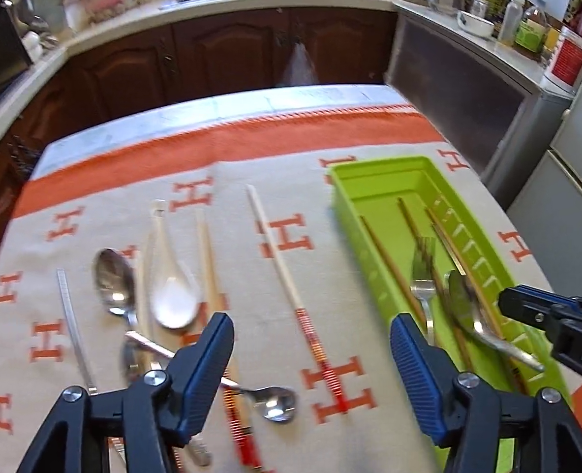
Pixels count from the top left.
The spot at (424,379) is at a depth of 7.7 centimeters.
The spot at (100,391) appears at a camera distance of 19.2 centimeters.
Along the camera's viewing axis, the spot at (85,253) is 27.3 centimeters out.
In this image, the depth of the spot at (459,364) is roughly 20.6 centimeters.
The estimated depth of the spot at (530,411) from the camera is 5.5 centimeters.
